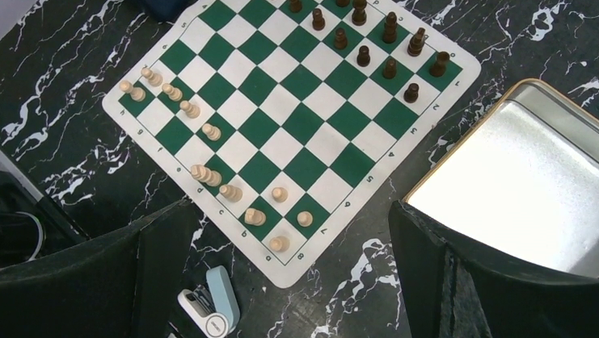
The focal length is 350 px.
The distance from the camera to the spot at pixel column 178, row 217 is 132 millimetres.
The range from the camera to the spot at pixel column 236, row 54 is 432 millimetres.
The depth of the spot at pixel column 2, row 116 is 473 millimetres.
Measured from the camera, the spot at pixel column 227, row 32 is 440 millimetres away.
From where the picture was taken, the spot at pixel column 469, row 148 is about 367 millimetres away.
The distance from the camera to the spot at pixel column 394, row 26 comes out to 376 millimetres.
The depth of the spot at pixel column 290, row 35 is 427 millimetres.
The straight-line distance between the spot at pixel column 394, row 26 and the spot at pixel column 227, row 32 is 204 millimetres.
